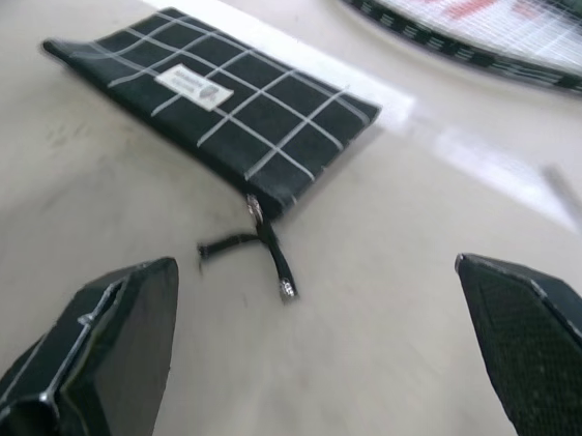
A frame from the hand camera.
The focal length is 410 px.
Where in the image do you see the small white label, and how far from the camera (in mm)?
=> (197, 84), 253mm
